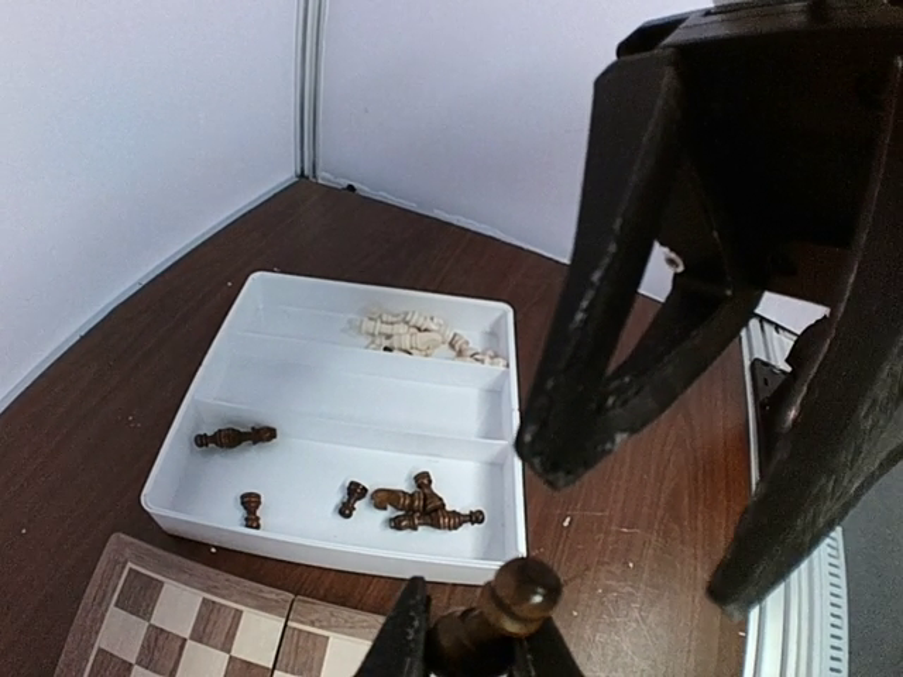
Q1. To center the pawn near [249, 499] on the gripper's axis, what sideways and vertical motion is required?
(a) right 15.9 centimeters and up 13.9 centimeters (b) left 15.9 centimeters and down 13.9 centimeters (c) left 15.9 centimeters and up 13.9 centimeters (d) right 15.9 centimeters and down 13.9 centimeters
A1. b

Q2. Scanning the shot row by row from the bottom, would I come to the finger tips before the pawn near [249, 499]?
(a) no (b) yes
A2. b

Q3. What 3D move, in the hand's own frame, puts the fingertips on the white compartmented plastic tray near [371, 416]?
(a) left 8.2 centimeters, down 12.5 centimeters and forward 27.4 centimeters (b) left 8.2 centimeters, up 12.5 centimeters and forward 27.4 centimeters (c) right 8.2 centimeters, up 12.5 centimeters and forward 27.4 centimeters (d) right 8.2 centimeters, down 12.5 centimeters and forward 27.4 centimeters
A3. a

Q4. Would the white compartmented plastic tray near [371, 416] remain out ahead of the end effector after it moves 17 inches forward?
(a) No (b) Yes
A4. a

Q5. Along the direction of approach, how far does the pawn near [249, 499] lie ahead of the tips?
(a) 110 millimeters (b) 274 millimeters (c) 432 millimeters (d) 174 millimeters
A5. d

